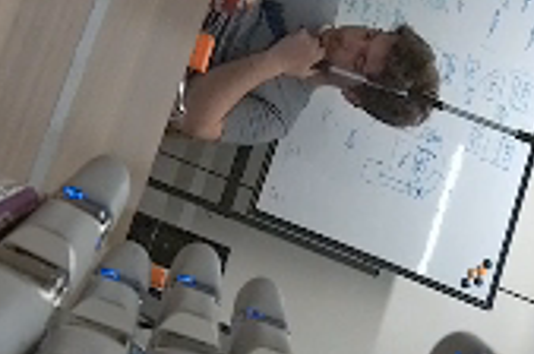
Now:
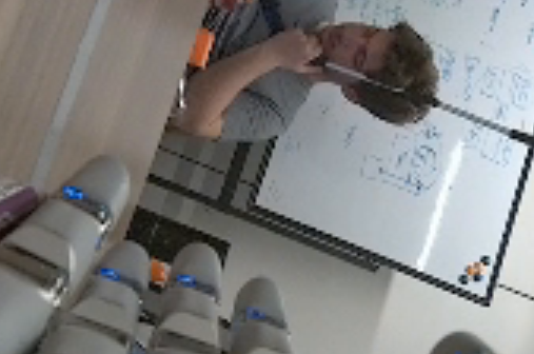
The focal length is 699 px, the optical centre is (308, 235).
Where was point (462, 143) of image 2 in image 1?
[463, 147]
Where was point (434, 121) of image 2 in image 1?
[435, 124]
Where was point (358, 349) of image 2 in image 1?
[359, 352]
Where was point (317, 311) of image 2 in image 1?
[317, 313]
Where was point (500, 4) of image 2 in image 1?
[501, 7]
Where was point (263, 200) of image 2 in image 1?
[263, 204]
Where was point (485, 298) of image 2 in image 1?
[485, 302]
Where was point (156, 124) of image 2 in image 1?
[156, 126]
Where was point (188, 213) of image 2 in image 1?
[188, 217]
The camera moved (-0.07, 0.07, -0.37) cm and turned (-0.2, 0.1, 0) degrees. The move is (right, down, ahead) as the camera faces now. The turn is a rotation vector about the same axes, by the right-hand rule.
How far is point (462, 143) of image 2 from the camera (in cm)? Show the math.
Same point in image 1: (463, 147)
Lens distortion: small, but non-square pixels can throw off triangulation
Estimated depth ≈ 217.2 cm
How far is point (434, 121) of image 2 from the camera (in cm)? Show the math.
Same point in image 1: (435, 124)
Lens distortion: small, but non-square pixels can throw off triangulation
Estimated depth ≈ 216.2 cm
